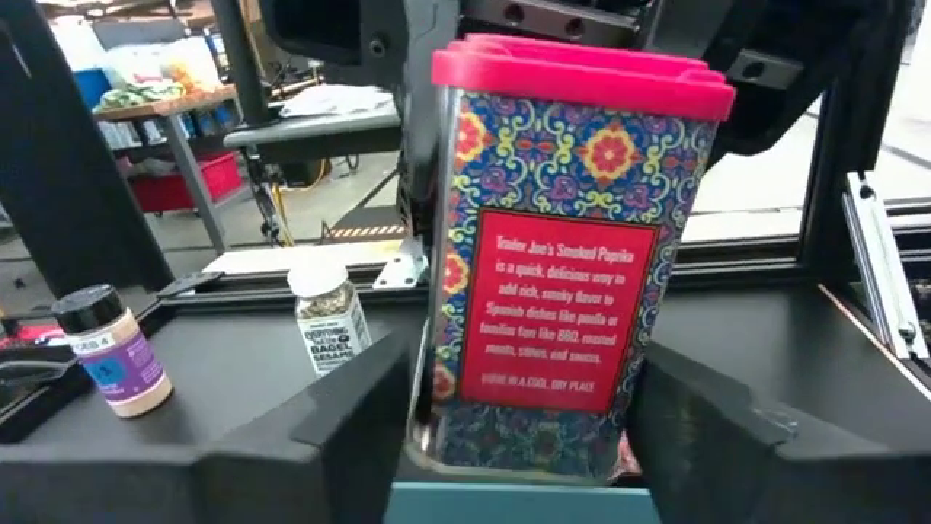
Query: How far past the fingertips, in the pointing direction, is the white-capped jar at <328, 310>?
[A] 0.236 metres
[B] 0.112 metres
Result: A
Query: Looking at the image, how far left or right of the fingertips is the lid at <85, 310>?
[A] right 0.316 metres
[B] left 0.316 metres
Result: B
Query: left or right to line up w/ the white-capped jar at <328, 310>?
[A] right
[B] left
Result: B
